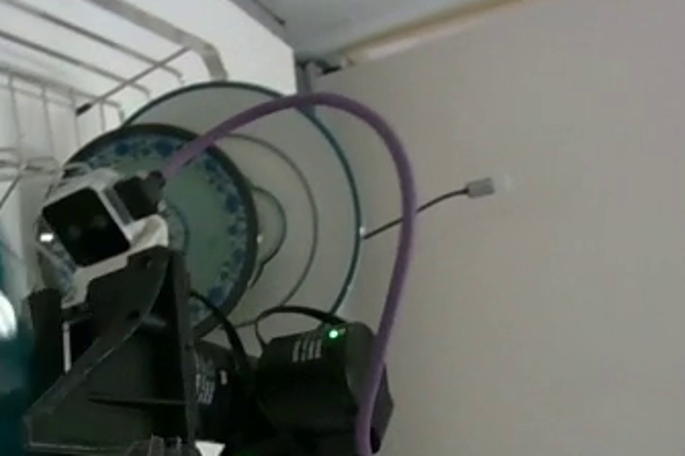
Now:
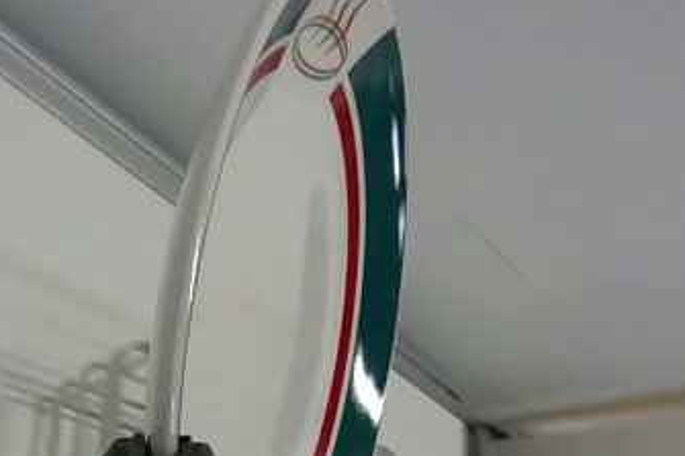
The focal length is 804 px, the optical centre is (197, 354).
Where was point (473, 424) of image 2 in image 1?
[302, 59]
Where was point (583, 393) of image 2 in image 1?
[413, 5]
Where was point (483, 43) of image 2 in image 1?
out of view
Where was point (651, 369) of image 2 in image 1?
out of view
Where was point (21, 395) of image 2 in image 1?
out of view
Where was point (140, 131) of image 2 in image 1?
out of view
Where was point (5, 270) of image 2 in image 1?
out of view
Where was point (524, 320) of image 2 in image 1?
out of view
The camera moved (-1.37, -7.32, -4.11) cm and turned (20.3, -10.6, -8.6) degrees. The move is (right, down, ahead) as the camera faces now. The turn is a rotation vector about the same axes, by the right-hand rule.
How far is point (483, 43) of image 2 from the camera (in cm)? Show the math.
Match in image 1: out of view, so can't triangulate
Depth ≈ 56.7 cm
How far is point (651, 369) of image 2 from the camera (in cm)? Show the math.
Match in image 1: out of view, so can't triangulate
Depth ≈ 102.4 cm
